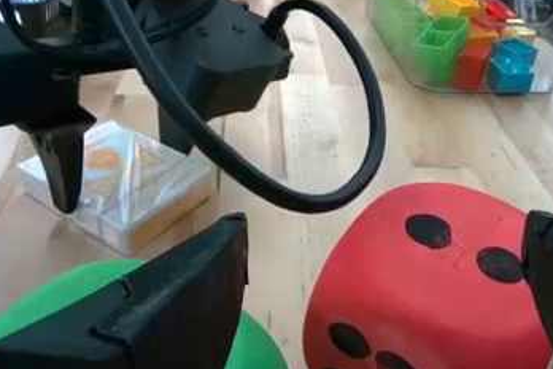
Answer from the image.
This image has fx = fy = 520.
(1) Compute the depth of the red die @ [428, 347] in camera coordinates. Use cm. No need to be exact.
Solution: 16cm
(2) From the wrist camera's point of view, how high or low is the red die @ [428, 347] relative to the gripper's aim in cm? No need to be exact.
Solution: 6cm down
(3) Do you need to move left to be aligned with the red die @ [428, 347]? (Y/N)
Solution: N
